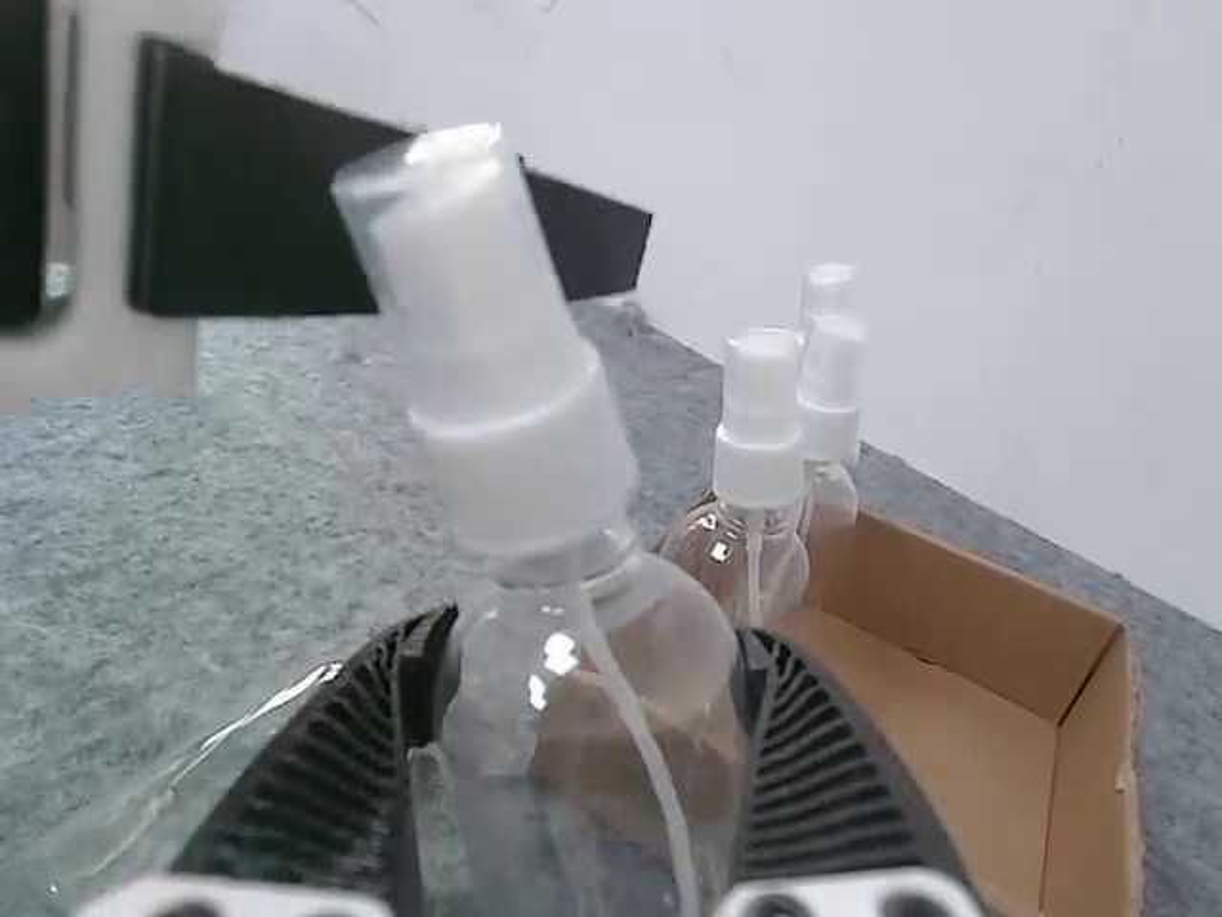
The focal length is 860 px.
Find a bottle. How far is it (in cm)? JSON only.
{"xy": [592, 736], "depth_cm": 10.9}
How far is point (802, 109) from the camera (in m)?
0.485
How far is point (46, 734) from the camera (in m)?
0.242
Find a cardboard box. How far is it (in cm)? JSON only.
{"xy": [995, 679], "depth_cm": 33.3}
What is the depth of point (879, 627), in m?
0.347
